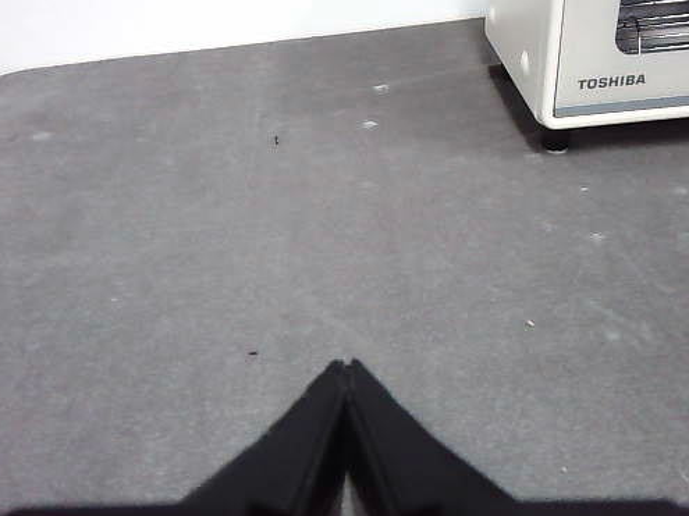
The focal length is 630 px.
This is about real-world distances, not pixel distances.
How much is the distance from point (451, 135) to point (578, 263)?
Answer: Around 17.7 centimetres.
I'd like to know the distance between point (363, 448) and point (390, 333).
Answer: approx 21.4 centimetres
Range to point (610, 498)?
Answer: Depth: 22.7 centimetres.
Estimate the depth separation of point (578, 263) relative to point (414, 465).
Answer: 25.1 centimetres behind.
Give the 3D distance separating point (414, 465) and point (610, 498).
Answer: Straight line: 17.4 centimetres.
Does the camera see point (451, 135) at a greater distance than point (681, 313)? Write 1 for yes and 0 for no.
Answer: 1
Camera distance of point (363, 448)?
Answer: About 9.5 centimetres from the camera.
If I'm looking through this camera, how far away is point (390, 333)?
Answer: Point (390, 333) sits about 30.8 centimetres away.
